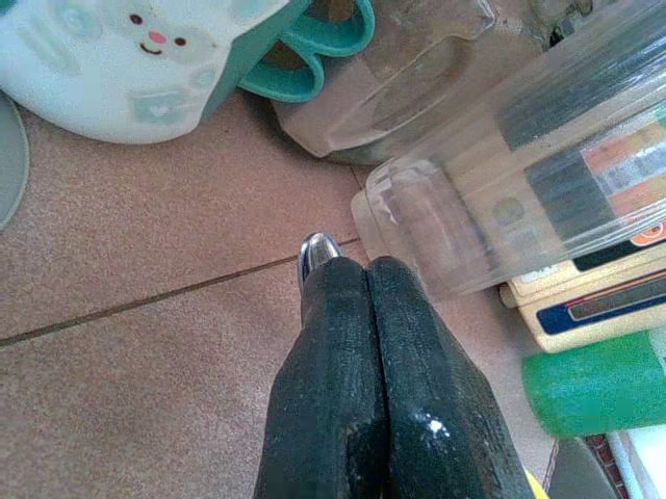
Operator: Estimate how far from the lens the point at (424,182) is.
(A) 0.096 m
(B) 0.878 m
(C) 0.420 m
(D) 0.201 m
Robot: D
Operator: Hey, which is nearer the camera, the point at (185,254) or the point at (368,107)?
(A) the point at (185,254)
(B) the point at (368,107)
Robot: A
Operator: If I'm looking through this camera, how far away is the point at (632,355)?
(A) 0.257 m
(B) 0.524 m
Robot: A
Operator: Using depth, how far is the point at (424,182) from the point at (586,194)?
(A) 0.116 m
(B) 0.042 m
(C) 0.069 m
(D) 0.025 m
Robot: C
